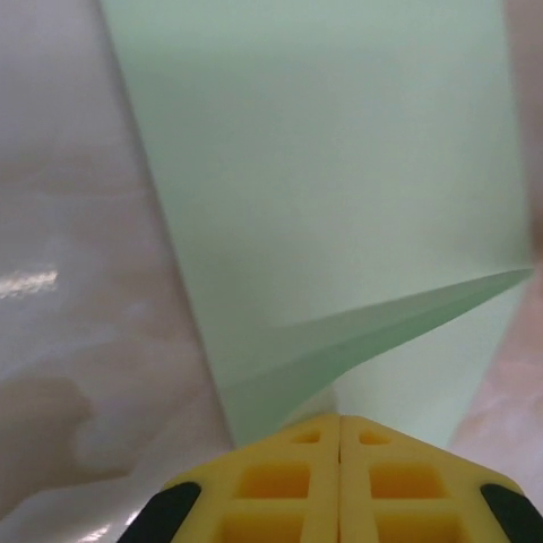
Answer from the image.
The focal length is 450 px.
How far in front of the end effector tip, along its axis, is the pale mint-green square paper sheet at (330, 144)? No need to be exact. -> 4 centimetres.
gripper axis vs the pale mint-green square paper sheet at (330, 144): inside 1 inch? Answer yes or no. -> No.
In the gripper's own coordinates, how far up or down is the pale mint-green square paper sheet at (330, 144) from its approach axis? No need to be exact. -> Up 5 centimetres.
